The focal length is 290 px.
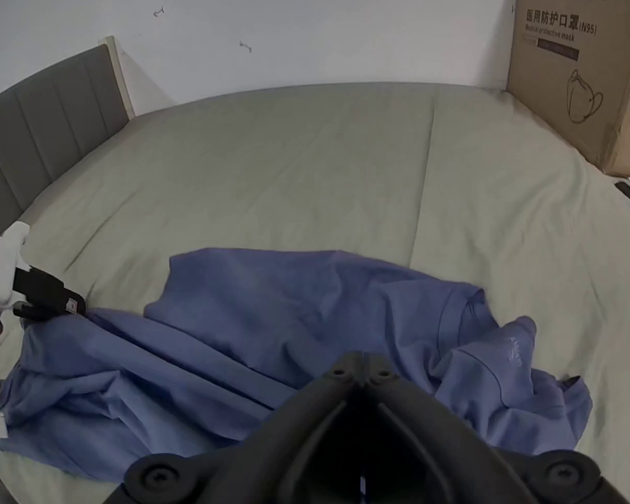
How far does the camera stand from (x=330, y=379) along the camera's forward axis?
90 mm

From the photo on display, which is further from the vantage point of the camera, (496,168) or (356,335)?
(496,168)

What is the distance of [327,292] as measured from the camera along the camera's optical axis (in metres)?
0.262

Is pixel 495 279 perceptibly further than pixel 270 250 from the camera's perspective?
No

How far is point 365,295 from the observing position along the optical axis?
0.252 meters

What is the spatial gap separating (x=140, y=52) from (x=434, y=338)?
4.451 ft

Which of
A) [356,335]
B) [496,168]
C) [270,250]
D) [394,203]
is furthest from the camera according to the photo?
[496,168]

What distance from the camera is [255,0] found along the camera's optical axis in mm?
731

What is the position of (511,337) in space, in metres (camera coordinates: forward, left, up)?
(0.169, -0.135, -0.063)

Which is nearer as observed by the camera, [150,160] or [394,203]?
[394,203]

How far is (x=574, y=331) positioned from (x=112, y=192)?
765 mm

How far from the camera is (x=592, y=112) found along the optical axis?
376 millimetres

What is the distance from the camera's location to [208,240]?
1.180 feet

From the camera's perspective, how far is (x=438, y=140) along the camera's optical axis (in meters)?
0.487

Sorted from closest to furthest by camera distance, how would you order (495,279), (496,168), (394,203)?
(495,279) < (394,203) < (496,168)

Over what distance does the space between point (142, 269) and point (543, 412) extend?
427 mm

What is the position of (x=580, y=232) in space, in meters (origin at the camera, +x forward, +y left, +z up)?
(0.277, -0.346, 0.020)

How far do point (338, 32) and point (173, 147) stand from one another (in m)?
0.641

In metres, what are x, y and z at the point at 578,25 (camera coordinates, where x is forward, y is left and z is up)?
(0.330, -0.572, 0.512)

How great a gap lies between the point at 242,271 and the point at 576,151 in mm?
685

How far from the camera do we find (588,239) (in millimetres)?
266

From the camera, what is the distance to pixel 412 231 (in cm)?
32.1

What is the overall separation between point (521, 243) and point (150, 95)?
135.1cm
